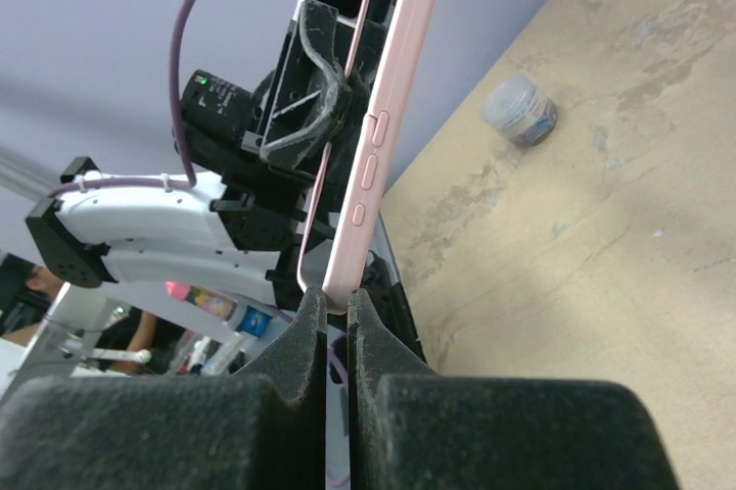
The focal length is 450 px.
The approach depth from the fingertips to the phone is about 6 centimeters.
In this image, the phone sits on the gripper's right.
